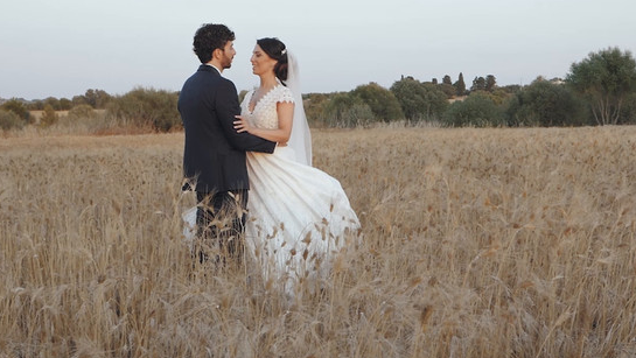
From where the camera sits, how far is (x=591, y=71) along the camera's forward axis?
140ft

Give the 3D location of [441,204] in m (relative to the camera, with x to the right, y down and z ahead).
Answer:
(1.22, 0.25, 6.12)

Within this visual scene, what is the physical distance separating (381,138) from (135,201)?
9.55 m

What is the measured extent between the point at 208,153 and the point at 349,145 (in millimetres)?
8186

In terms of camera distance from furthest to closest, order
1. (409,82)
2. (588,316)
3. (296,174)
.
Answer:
1. (409,82)
2. (296,174)
3. (588,316)

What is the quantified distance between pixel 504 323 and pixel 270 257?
1.49 metres

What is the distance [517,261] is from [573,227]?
62cm

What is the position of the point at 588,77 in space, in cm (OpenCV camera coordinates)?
(1904, -713, 4283)

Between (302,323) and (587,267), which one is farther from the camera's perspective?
(587,267)

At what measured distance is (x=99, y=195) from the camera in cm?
725

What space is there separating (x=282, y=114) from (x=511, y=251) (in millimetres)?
2075

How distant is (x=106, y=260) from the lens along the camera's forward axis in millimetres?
4385

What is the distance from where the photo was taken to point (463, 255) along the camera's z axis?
15.5 feet

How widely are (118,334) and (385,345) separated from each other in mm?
1550

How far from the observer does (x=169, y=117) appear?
80.8ft

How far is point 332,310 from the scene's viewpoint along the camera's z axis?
133 inches

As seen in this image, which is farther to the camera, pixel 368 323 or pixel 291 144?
pixel 291 144

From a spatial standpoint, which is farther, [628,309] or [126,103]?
[126,103]

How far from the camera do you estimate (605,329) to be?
3.72 meters

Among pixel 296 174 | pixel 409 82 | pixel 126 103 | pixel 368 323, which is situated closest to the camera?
pixel 368 323

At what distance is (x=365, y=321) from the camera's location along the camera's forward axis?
326 cm

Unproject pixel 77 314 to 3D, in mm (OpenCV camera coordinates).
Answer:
(-1304, 734, 3510)

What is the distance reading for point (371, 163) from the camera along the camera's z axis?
365 inches
